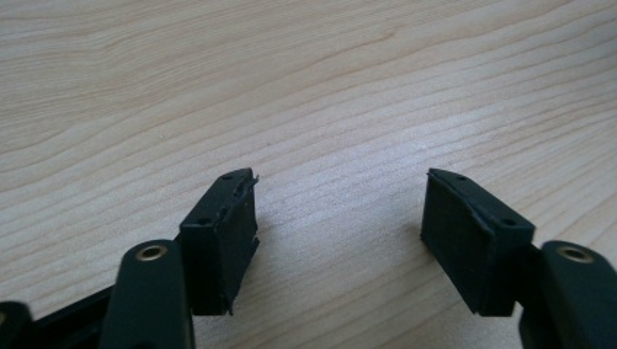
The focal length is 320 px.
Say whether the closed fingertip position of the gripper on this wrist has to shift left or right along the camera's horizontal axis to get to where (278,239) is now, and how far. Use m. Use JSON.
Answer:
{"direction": "left", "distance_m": 0.020}

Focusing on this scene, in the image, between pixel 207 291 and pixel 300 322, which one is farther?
pixel 300 322

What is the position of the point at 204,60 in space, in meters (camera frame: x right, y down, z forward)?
(-0.050, -0.055, 0.151)

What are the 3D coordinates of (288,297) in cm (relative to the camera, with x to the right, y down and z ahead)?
(-0.6, 3.8, 9.7)

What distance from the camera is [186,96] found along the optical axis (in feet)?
0.456

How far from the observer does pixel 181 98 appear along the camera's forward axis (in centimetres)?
13.9

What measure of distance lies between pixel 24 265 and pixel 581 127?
213 mm

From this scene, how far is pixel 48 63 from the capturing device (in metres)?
0.150

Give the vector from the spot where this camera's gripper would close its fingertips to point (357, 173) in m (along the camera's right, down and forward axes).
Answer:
(0.009, -0.008, 0.006)

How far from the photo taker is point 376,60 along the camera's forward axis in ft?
0.494

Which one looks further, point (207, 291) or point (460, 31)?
point (460, 31)

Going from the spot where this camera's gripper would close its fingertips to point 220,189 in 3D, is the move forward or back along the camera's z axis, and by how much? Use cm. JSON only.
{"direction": "back", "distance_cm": 3.3}

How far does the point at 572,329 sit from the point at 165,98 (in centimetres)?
14.9

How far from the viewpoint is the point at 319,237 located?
107 mm

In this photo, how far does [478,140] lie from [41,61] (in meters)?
0.203

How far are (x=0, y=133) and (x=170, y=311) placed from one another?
13.7 cm

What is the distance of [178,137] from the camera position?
0.128m

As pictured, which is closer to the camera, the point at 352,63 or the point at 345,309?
the point at 345,309

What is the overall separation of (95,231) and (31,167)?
0.042m

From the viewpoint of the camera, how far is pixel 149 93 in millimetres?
140

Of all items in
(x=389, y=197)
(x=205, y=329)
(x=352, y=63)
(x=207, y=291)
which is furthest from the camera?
(x=352, y=63)

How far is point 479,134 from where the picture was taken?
0.421 ft

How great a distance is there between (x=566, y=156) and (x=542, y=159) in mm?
10

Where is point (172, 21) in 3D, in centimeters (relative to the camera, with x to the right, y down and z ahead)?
(-7.2, -8.2, 16.7)

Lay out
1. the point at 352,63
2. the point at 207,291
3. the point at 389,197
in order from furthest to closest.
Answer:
the point at 352,63, the point at 389,197, the point at 207,291

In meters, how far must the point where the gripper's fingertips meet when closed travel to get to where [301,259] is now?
0.026

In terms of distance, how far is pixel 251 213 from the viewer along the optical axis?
0.087 meters
